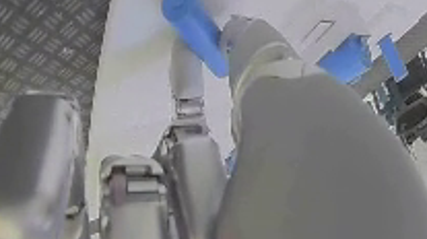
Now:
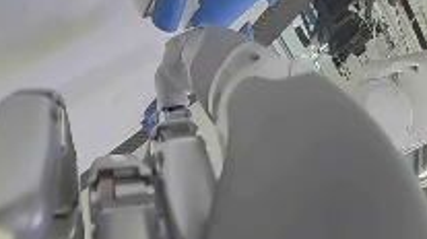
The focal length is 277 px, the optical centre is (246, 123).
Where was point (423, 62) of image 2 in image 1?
out of view
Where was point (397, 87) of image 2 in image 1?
out of view
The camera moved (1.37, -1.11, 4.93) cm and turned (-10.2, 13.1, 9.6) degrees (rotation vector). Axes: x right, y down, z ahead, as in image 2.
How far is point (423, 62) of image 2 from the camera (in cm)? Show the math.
Match in image 1: out of view, so can't triangulate
Estimated depth ≈ 35.2 cm
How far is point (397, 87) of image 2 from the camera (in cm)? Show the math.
Match in image 1: out of view, so can't triangulate
Estimated depth ≈ 34.5 cm
